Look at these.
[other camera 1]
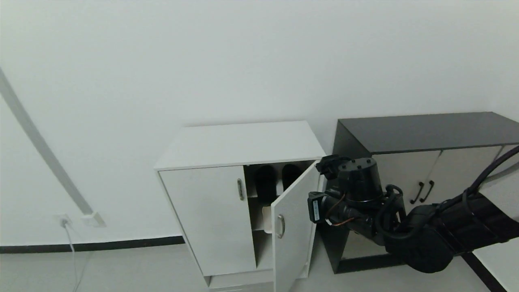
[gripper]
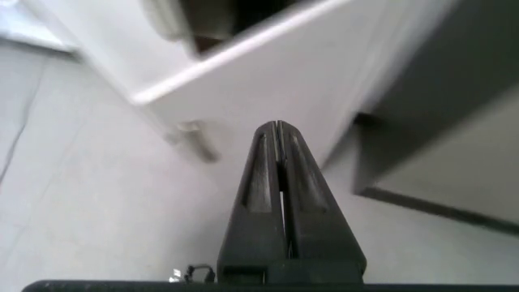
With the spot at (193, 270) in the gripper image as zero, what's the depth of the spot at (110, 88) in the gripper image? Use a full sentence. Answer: With the spot at (193, 270) in the gripper image set to zero depth, the spot at (110, 88) in the gripper image sits at 9.2 inches.
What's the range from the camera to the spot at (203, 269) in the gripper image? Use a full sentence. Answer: The distance between the lens and the spot at (203, 269) in the gripper image is 37.8 inches.
